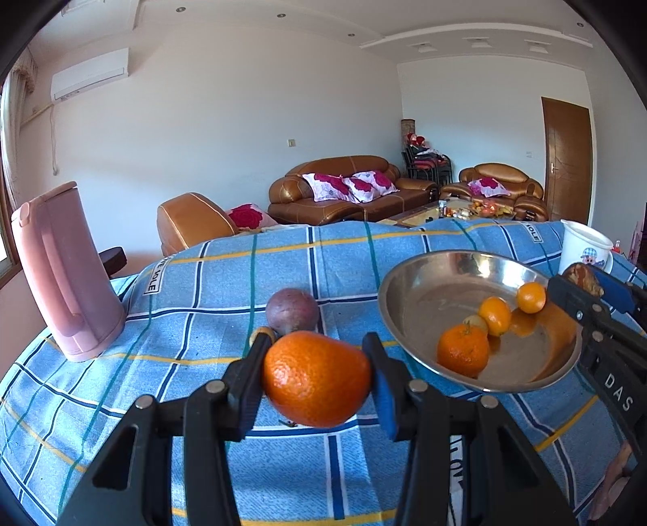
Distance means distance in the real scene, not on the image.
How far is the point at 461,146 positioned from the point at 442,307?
4.241 meters

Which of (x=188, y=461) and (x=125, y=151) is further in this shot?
(x=125, y=151)

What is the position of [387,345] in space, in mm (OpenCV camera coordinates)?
(67, 65, 222)

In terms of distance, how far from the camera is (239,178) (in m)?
2.323

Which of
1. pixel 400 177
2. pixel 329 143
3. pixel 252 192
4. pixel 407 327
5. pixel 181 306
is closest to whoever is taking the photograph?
pixel 407 327

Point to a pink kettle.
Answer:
(61, 275)

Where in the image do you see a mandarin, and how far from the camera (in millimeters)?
[463,350], 161 millimeters

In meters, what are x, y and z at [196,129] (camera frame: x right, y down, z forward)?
(-1.152, -1.412, 1.868)

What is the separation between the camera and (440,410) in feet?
0.196

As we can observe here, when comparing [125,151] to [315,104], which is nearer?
[125,151]

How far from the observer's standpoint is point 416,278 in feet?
0.931

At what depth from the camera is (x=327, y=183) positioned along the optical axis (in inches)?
91.23

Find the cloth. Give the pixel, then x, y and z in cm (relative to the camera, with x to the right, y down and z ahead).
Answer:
[243, 283], at (-9.4, 0.9, 30.8)

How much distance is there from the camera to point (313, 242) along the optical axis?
32.6 centimetres

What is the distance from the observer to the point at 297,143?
2.605 meters

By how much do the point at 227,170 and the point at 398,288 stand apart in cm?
243.6

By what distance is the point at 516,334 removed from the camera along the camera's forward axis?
194 millimetres

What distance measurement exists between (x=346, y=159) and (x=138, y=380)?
3.171 metres

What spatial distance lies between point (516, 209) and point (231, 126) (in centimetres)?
334.5

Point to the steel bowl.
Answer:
[388, 291]

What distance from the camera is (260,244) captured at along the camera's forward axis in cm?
33.0
